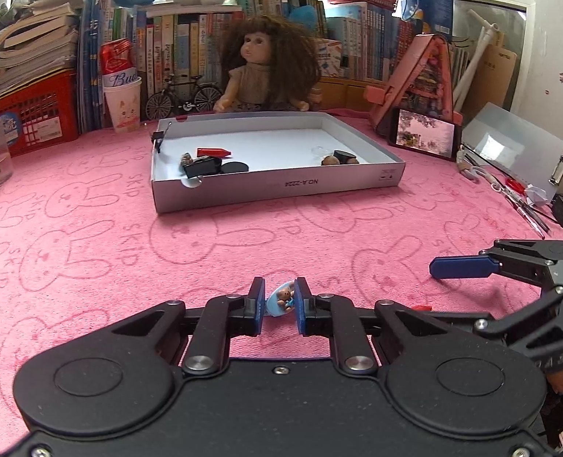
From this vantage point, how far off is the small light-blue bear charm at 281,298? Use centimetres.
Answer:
15.5 cm
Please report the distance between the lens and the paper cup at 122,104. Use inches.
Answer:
15.7 in
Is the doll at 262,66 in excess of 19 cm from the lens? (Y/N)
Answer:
Y
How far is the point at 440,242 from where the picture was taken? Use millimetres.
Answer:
253 mm
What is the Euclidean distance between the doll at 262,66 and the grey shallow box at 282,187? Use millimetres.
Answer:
321 mm
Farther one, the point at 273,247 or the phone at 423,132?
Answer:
the phone at 423,132
